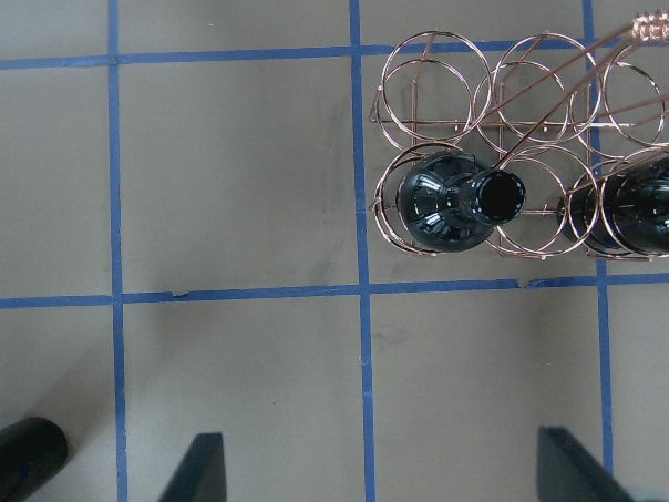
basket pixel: (503,130)
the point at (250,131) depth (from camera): 512 millimetres
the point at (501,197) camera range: 257 millimetres
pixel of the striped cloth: not in view
